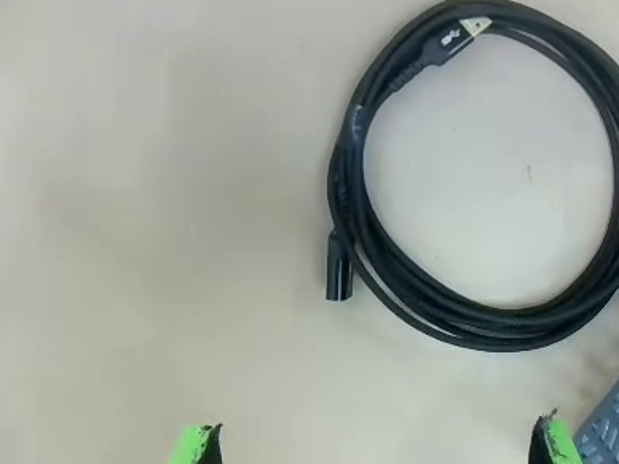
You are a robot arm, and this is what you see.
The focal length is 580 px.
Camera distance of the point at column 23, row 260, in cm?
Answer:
29.4 cm
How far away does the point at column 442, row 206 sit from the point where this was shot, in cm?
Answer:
27.8 cm
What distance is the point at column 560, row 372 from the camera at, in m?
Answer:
0.286 m
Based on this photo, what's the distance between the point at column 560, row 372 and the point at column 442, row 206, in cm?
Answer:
11.3 cm
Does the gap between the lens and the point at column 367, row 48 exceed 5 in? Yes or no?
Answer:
yes
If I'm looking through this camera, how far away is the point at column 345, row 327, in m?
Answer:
0.289 m
